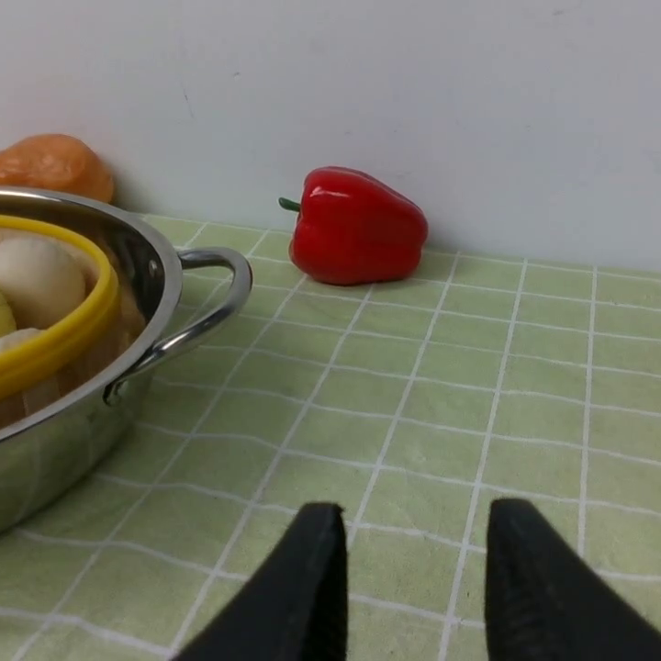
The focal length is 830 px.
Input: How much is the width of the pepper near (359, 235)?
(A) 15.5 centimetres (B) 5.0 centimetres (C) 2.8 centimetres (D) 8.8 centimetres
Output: (D)
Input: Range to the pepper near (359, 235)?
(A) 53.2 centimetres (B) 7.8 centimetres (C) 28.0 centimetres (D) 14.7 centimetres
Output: (A)
